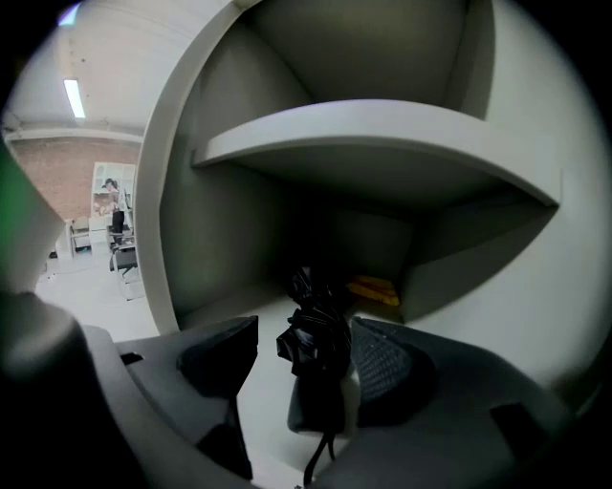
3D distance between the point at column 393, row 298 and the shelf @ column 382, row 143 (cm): 31
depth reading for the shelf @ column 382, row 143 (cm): 6
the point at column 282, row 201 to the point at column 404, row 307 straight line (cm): 33
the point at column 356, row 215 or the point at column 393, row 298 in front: point at column 393, row 298
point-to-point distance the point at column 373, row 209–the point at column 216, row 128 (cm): 36
